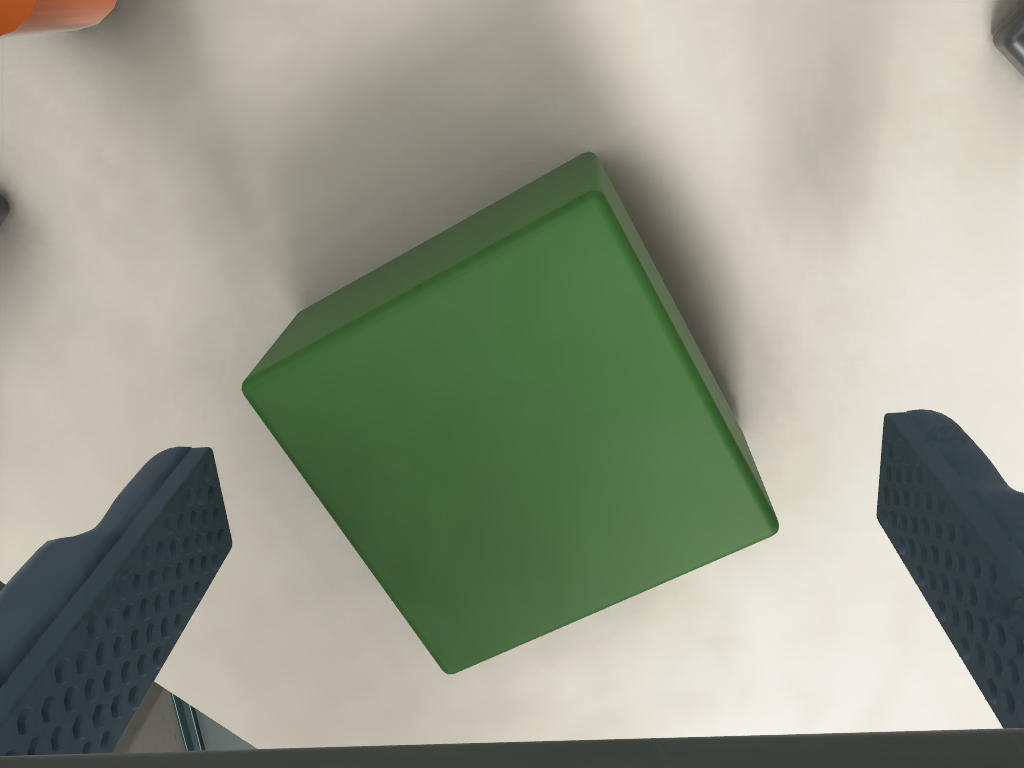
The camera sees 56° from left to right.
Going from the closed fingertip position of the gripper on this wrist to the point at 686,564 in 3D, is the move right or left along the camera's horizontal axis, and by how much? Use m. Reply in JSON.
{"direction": "right", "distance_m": 0.026}

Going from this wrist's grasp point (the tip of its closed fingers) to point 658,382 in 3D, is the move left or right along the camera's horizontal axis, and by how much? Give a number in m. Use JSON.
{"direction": "right", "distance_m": 0.019}

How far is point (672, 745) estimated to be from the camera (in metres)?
0.07

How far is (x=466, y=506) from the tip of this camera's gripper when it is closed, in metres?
0.02

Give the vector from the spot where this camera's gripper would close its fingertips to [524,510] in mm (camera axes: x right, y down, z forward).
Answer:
(-3, 6, 6)

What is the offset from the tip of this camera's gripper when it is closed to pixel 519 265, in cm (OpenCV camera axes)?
(-0.4, -3.5, -1.1)

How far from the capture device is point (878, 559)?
0.22m

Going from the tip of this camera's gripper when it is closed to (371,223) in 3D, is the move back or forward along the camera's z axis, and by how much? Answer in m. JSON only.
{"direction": "forward", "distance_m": 0.029}

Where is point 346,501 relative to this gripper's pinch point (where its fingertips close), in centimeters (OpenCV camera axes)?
(-3.5, 0.4, 0.7)

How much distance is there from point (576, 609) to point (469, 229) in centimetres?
7.3

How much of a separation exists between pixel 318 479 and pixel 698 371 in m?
0.07

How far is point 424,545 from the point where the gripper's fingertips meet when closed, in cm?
2.7

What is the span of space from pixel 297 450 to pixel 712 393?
0.239 ft

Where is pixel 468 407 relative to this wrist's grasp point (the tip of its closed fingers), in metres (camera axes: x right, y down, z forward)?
(-0.013, -0.013, -0.001)

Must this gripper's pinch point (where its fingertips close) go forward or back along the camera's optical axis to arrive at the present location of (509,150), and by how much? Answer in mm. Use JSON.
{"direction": "forward", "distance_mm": 22}

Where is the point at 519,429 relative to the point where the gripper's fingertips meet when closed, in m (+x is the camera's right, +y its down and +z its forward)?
(-0.004, -0.009, 0.000)

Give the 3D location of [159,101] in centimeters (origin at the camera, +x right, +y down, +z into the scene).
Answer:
(-6.8, -5.4, 18.4)

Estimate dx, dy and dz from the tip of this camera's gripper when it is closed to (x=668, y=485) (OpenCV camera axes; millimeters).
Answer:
(22, 1, 3)

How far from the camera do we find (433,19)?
17.6 cm

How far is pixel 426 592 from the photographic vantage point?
17.7 centimetres
